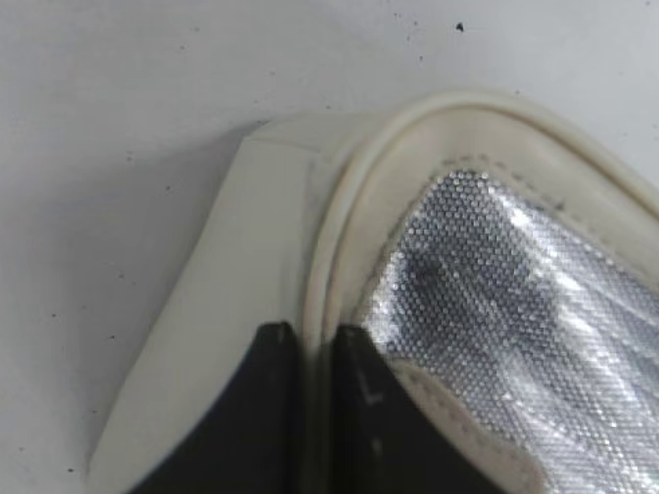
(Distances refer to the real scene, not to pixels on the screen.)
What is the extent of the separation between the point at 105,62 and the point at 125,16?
0.019 metres

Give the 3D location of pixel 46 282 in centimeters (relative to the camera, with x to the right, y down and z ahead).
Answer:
(-10.5, 1.3, 24.3)

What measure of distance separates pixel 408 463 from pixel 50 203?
200 millimetres

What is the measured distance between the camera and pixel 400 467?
7.7 centimetres

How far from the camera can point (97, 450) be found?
10.04 inches

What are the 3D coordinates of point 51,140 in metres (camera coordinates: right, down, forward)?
(-0.102, -0.039, 0.236)

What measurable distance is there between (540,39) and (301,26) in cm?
10.4

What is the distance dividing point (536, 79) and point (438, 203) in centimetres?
13.0

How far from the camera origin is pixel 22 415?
0.247 m

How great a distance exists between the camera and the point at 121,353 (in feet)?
0.831

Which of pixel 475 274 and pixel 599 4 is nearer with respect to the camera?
pixel 475 274

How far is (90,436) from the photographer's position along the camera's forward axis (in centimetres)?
25.5

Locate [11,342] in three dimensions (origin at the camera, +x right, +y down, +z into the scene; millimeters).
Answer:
(-117, 35, 243)

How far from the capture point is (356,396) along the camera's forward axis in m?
0.093

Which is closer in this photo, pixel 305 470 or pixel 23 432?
pixel 305 470

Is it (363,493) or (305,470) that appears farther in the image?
(305,470)

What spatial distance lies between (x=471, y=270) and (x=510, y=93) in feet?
0.395

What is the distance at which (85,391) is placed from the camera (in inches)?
9.91

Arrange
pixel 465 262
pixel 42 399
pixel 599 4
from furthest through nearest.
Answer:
1. pixel 599 4
2. pixel 42 399
3. pixel 465 262

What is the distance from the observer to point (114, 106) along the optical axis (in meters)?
0.240

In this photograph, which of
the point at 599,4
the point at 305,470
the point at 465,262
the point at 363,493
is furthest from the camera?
the point at 599,4

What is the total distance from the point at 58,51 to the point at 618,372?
21.8 cm

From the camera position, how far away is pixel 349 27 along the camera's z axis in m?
0.259
